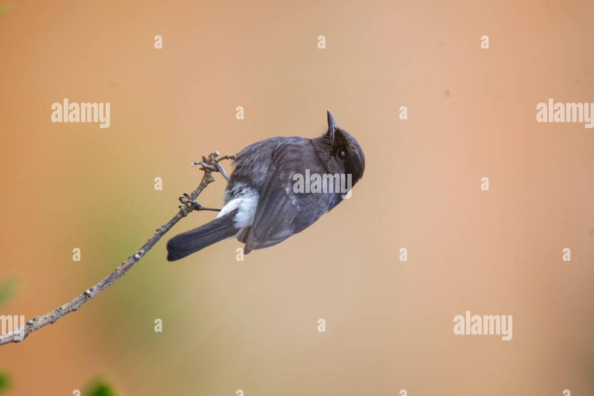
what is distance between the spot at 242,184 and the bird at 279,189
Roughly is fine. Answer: roughly 0.02 m
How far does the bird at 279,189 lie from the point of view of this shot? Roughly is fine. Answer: roughly 0.43 m
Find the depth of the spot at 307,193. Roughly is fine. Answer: roughly 0.44 m
